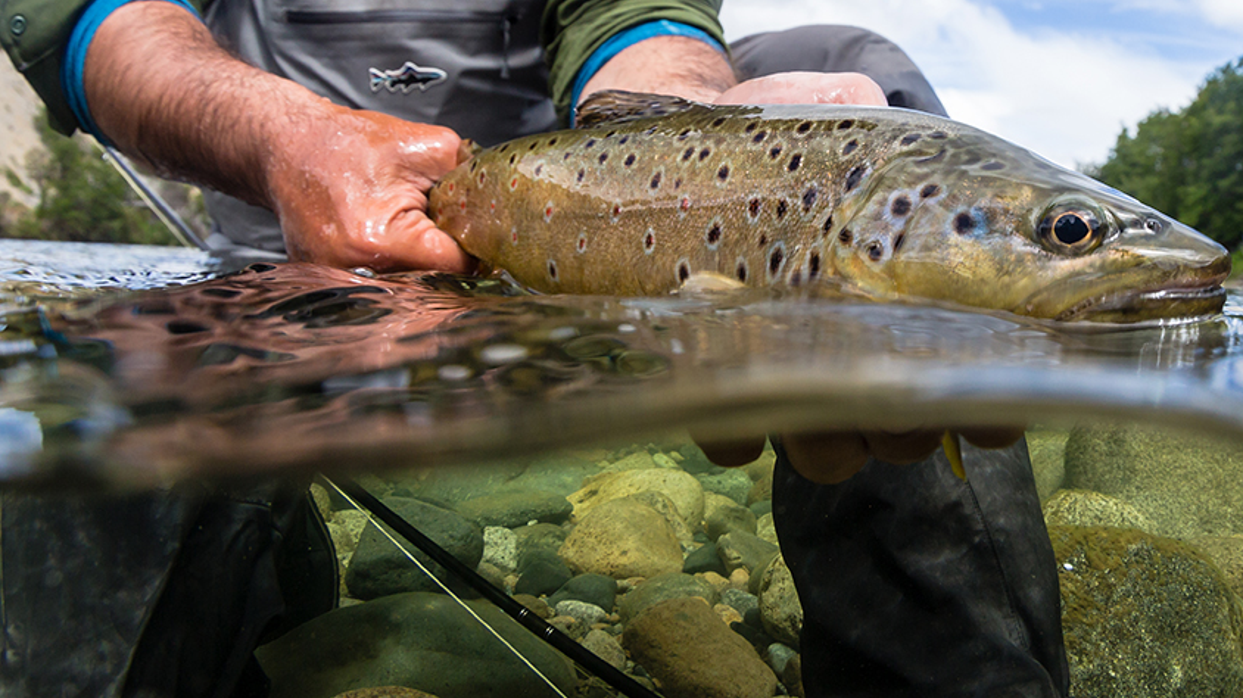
- Guess how far the brown trout @ [822, 211] is from the lens.
- 49.4 centimetres
- Let me know the depth of the surface at [1218, 402].
- 34.0 centimetres
- Please report the distance between the lens and the blue shirt cuff @ [90, 30].
- 84.5 centimetres
- Depth to the surface at [451, 96], please.
- 101.8 centimetres
